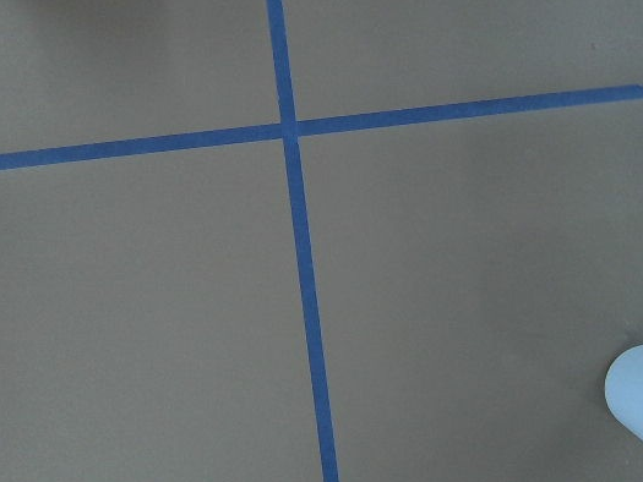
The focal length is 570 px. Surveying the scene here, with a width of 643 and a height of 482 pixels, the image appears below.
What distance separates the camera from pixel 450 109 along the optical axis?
14.86 inches

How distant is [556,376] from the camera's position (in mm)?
379

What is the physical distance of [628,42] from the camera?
385mm

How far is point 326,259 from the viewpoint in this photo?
0.37 m

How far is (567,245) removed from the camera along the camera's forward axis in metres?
0.38

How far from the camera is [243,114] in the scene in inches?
14.58

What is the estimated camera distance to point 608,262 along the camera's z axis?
15.02 inches

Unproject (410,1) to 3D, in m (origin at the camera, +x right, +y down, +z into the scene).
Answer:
(0.058, -0.155, 0.377)

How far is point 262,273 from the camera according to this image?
36.9cm

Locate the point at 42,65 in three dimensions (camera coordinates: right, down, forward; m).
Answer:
(-0.178, -0.112, 0.364)

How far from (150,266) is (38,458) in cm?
14.4

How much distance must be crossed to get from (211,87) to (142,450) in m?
0.24

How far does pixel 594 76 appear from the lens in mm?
383

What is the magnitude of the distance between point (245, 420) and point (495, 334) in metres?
0.17

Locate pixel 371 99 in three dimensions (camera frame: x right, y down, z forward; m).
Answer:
(0.033, -0.092, 0.375)

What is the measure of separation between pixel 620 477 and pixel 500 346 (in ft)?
0.40

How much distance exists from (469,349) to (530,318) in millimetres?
46

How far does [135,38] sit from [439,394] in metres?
0.30
